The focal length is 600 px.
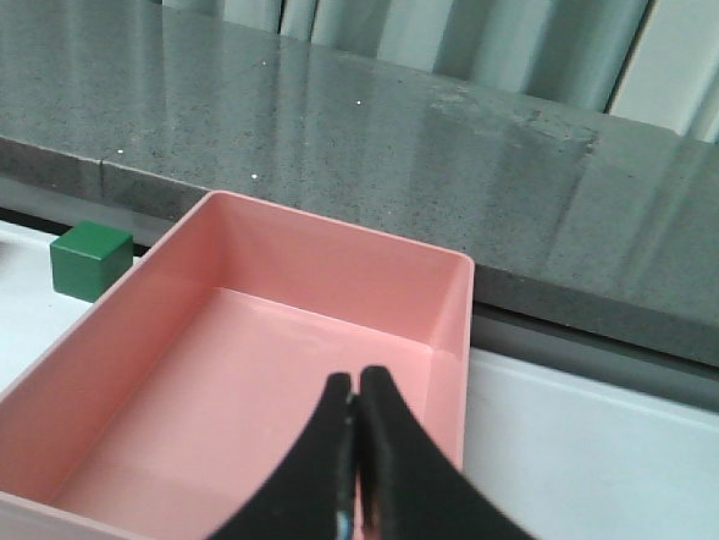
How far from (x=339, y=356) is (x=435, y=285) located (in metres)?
0.104

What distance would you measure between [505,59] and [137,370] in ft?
2.914

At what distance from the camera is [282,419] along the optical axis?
45.6 cm

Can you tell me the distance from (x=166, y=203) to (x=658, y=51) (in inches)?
33.90

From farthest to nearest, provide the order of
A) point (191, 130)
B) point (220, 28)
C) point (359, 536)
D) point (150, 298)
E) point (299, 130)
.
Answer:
point (220, 28), point (299, 130), point (191, 130), point (150, 298), point (359, 536)

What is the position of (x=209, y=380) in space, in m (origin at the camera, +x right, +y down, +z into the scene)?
(-0.117, 0.086, 0.473)

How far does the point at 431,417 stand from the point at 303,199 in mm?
234

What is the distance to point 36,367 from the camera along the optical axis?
1.074ft

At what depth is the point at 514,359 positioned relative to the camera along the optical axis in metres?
0.583

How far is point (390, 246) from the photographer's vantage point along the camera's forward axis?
0.519 metres

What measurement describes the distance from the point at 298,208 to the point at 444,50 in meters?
0.663

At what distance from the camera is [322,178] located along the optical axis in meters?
0.613

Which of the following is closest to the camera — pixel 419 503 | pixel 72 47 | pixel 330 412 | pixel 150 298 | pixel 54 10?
pixel 419 503

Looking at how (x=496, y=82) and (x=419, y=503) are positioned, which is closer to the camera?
(x=419, y=503)

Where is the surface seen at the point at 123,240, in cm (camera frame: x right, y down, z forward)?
(-21.0, -2.7, 53.7)

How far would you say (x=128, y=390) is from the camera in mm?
439

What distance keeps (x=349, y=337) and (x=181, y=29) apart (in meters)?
0.689

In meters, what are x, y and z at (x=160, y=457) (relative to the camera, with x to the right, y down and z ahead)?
(-0.133, 0.125, 0.408)

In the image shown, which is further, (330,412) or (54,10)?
(54,10)

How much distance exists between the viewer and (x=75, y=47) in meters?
0.799

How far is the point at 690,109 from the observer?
3.350 ft

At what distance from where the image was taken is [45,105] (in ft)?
2.055

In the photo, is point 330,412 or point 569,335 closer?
point 330,412
